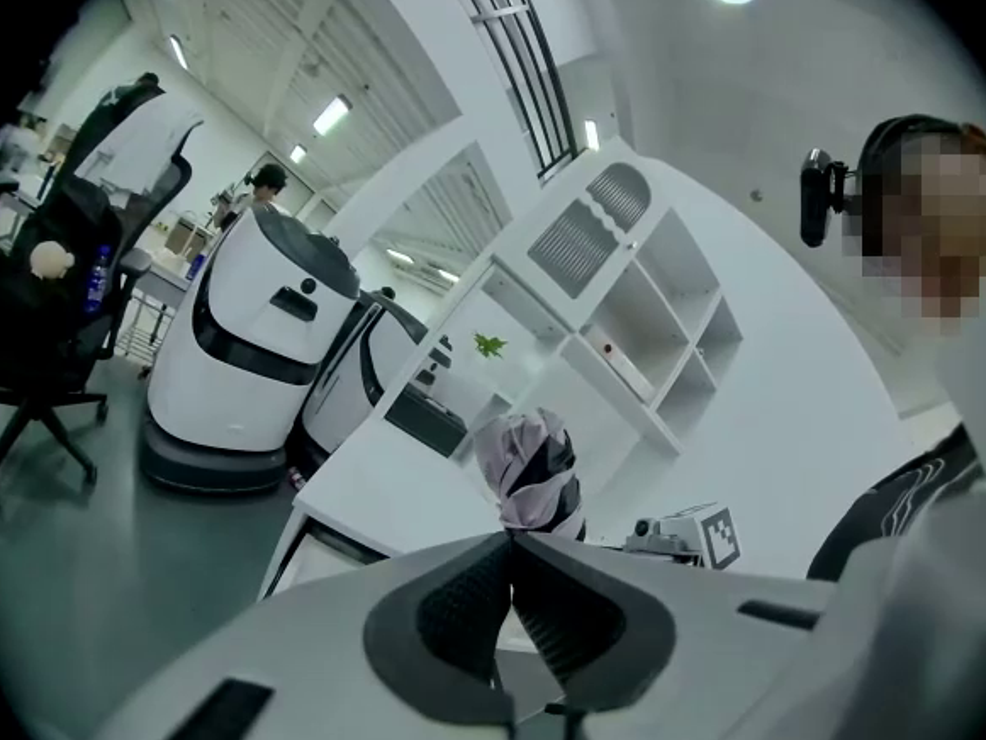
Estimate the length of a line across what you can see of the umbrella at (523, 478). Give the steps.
Actual size: about 7.1 cm
Edges: (486, 484), (575, 471)
Apparent size = sqrt((575 - 486)^2 + (484 - 471)^2) = 90 px
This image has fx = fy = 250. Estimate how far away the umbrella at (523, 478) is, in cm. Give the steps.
Depth = focal length * actual size / apparent size = 250 * 7.1 / 90 = 19.7 cm
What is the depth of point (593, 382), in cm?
91.9
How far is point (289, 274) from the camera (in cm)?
58.3
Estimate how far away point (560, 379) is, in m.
1.250
